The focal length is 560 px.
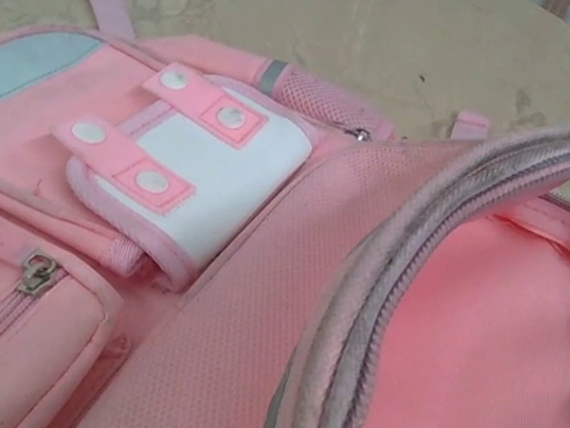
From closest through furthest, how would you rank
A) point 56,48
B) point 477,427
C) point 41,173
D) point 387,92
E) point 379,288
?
point 379,288 → point 477,427 → point 41,173 → point 56,48 → point 387,92

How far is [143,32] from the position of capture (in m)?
0.455

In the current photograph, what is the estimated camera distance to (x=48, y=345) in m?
0.202

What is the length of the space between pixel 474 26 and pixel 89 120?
0.419m

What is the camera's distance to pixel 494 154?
0.107m

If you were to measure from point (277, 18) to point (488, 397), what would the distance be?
0.387 metres

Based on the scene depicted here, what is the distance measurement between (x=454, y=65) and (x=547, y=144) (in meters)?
0.403

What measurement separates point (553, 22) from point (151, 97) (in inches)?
18.35

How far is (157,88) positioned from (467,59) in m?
0.326

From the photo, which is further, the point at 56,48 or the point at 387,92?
the point at 387,92

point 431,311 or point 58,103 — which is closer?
point 431,311

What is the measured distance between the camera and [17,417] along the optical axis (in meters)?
0.191

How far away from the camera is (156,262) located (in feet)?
0.737

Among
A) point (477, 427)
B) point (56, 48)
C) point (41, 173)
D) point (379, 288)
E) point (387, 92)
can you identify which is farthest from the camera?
point (387, 92)

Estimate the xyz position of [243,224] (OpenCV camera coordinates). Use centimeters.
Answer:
(-1.7, 0.5, 23.8)

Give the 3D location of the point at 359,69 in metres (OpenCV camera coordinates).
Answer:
(0.061, -0.116, 0.463)

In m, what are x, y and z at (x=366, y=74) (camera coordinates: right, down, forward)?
(0.066, -0.113, 0.462)

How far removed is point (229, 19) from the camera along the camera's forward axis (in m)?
0.484

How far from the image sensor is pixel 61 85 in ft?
0.921

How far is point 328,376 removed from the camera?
74 millimetres

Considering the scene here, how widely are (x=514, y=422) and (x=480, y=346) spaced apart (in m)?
0.030

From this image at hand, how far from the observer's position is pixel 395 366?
0.651 feet

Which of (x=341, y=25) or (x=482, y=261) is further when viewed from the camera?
(x=341, y=25)
